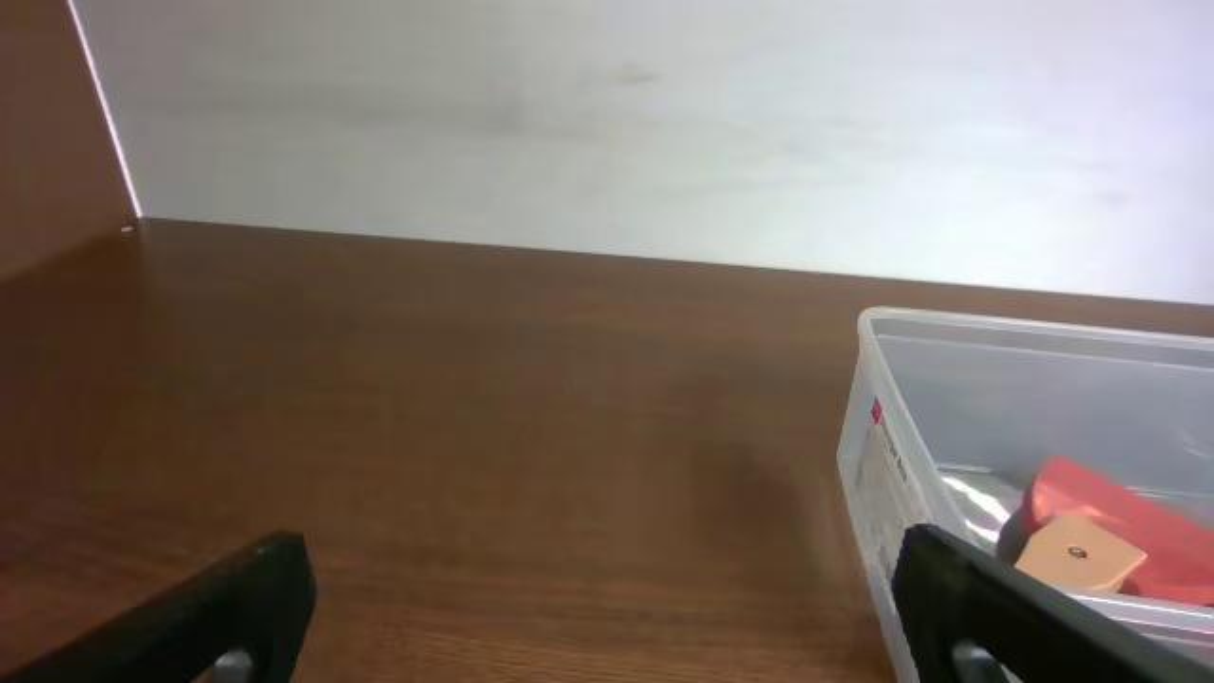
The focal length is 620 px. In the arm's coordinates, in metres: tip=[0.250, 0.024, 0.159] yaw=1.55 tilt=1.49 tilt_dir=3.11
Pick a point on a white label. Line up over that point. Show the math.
White label: pixel (892, 505)
Spot straight below the gripper: below the picture
Offset right in the picture ≈ 0.137 m
Offset up in the picture ≈ 0.138 m
Picture right, in the arm's axes = (cos(yaw), sin(yaw)) = (cos(1.55), sin(1.55)) = (0.021, 1.000)
Picture up, in the arm's axes = (-sin(yaw), cos(yaw)) = (-1.000, 0.021)
Move = offset right * picture right + offset up * picture up = 0.137 * (0.021, 1.000) + 0.138 * (-1.000, 0.021) = (-0.135, 0.140) m
Target = tip + move = (0.250, 0.024) + (-0.135, 0.140) = (0.115, 0.164) m
Length of the move = sqrt((-0.135)^2 + 0.140^2) = 0.194 m
Lined up before the move (within 0.02 m)? 0.194 >= 0.02, so no
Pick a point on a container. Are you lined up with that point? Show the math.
Container: pixel (989, 395)
Spot straight below the gripper: below the picture
Offset right in the picture ≈ 0.223 m
Offset up in the picture ≈ 0.217 m
Picture right, in the arm's axes = (cos(yaw), sin(yaw)) = (cos(1.55), sin(1.55)) = (0.021, 1.000)
Picture up, in the arm's axes = (-sin(yaw), cos(yaw)) = (-1.000, 0.021)
Move = offset right * picture right + offset up * picture up = 0.223 * (0.021, 1.000) + 0.217 * (-1.000, 0.021) = (-0.212, 0.228) m
Target = tip + move = (0.250, 0.024) + (-0.212, 0.228) = (0.038, 0.252) m
Length of the move = sqrt((-0.212)^2 + 0.228^2) = 0.311 m
Lined up (within 0.02 m)? 0.311 >= 0.02, so no
